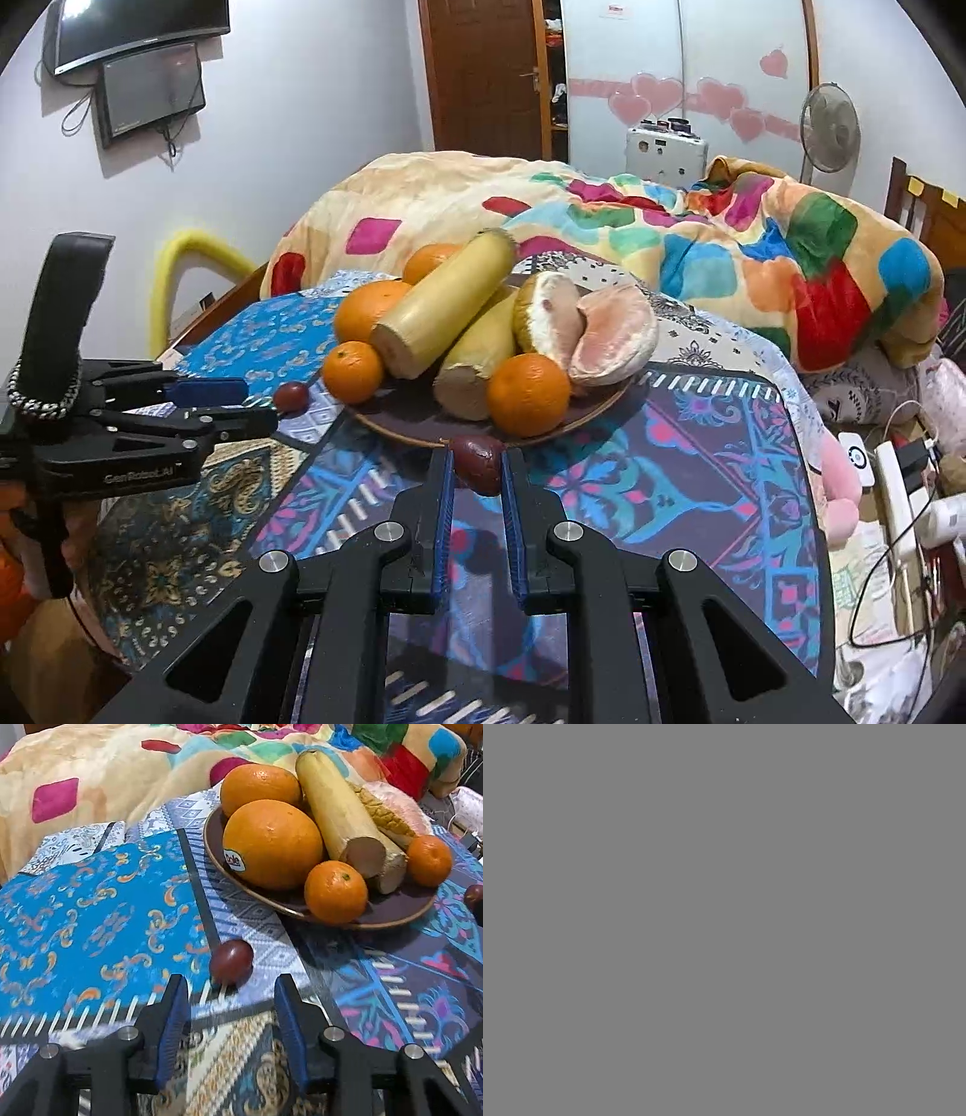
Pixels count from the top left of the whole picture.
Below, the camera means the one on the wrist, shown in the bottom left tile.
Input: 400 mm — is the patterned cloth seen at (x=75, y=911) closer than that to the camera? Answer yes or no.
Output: Yes.
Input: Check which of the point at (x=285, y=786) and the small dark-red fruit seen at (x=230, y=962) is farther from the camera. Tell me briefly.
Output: It's the point at (x=285, y=786).
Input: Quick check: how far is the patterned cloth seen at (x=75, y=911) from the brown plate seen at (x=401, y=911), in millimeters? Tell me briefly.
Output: About 221 mm, straight-line.
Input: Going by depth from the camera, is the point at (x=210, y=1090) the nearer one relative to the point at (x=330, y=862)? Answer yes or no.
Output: Yes.
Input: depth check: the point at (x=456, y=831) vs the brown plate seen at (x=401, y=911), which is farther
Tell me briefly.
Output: It would be the point at (x=456, y=831).
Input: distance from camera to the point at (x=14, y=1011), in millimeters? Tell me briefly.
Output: Its depth is about 119 mm.
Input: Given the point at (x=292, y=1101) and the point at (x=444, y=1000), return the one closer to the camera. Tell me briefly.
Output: The point at (x=292, y=1101) sits closer.
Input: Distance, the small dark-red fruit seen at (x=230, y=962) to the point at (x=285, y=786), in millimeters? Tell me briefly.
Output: ~132 mm
